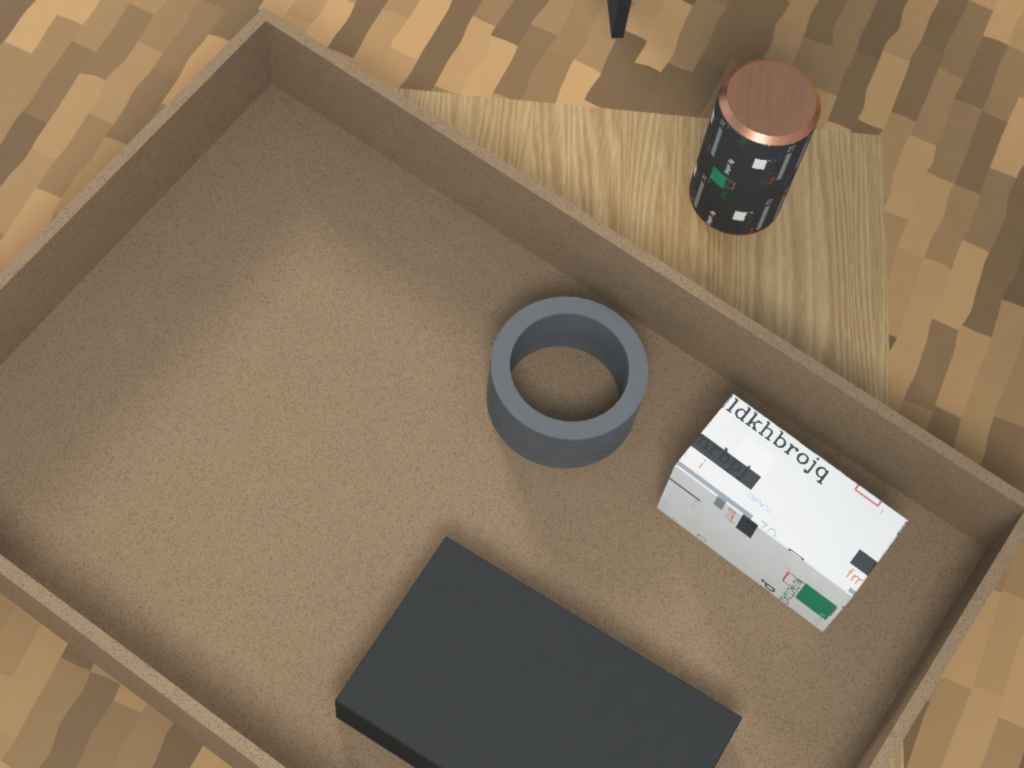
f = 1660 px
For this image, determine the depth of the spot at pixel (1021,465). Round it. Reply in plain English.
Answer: 110 cm or so.
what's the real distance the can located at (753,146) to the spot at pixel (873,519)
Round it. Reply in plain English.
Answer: It's about 25 cm.
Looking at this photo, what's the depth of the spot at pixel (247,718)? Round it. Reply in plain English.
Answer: I'd estimate 99 cm.
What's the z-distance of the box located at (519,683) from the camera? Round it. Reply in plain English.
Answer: Maybe 96 cm.
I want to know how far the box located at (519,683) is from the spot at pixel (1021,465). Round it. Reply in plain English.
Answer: About 38 cm, straight-line.
